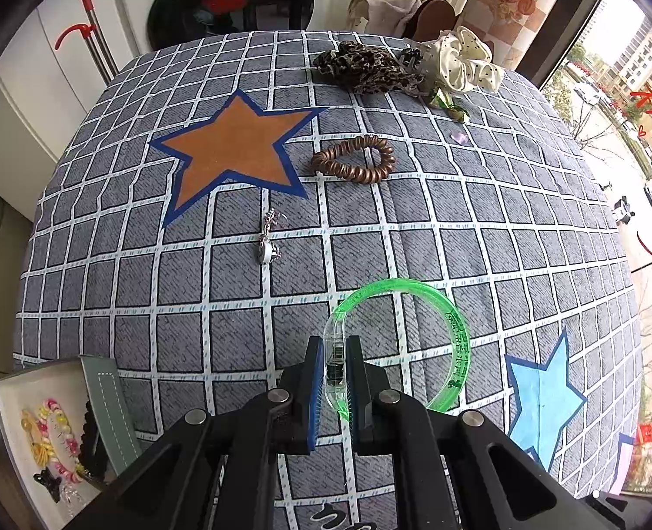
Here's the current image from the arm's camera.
From the look of it, the surface at 283,288 is 16.1cm from the camera.
The additional distance from the camera to the surface at 561,247, beyond the surface at 116,246, is 2.9cm.
From the camera's viewpoint, the closer of the surface at 489,107 and the surface at 342,283 is the surface at 342,283.
Looking at the surface at 440,83 and the surface at 436,330, the one further back is the surface at 440,83.
The surface at 440,83 and the surface at 342,283 sit about 23.3cm from each other.
A straight line from the surface at 561,247 to the surface at 283,288 would be 26.5cm long.
